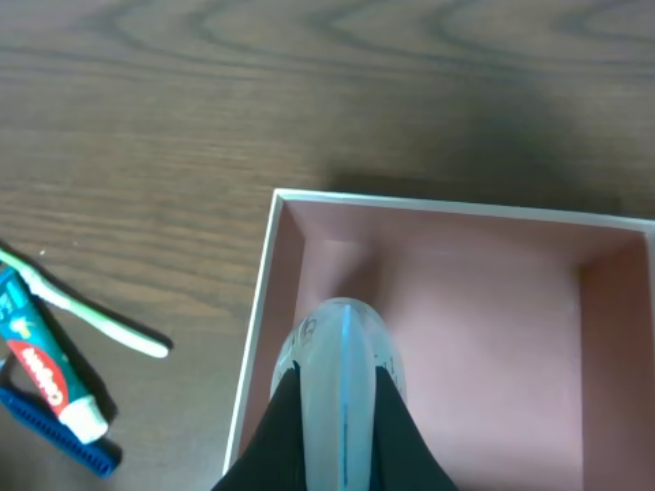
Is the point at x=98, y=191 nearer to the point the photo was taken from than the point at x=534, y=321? no
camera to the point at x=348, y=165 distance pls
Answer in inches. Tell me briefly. It's roughly 12.9 inches from the lens.
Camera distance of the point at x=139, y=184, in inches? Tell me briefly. Estimated at 13.5 inches.
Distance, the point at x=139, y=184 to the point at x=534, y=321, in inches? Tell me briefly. Roughly 11.8 inches in a straight line.
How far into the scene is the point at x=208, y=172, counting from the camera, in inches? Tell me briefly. 13.4 inches.
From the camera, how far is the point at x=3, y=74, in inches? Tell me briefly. About 15.3 inches from the camera.
